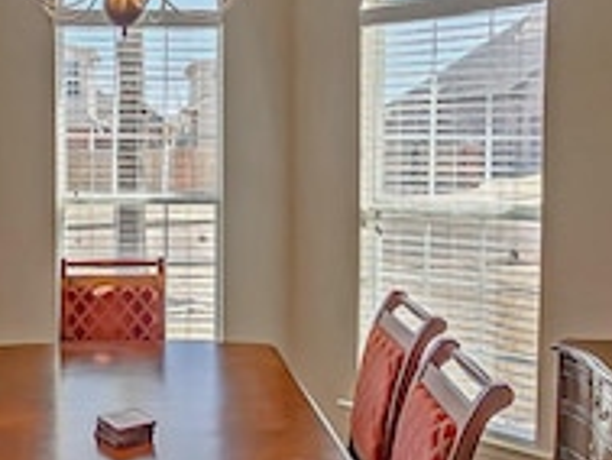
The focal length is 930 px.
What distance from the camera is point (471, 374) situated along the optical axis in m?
2.14

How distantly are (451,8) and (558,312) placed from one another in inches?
51.5

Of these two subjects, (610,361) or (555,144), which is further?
(555,144)

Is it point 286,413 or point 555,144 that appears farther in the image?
point 555,144

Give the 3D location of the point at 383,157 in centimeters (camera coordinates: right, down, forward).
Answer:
(32, -33, 429)

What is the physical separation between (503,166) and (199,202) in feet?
4.57

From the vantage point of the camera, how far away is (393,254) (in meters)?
4.32

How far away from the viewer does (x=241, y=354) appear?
3.19 meters

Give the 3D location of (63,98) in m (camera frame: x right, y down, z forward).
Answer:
(-1.15, -0.62, 4.23)

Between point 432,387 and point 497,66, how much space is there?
81.6 inches

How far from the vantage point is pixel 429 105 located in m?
4.14

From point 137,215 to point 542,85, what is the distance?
1.89 meters

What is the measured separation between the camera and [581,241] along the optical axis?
12.4 feet

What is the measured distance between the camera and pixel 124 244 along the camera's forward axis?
444 cm

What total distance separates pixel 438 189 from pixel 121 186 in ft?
4.78

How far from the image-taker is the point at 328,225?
4389 mm

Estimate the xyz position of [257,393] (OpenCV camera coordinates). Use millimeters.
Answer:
(-155, 471, 2744)

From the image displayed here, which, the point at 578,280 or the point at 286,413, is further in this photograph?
the point at 578,280

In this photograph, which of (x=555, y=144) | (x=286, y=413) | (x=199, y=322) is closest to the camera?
(x=286, y=413)

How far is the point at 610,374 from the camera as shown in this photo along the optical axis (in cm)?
283

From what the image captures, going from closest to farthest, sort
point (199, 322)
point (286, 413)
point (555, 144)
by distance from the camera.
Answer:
point (286, 413), point (555, 144), point (199, 322)

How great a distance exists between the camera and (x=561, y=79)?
3.74 metres

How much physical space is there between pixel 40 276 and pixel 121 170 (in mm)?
635
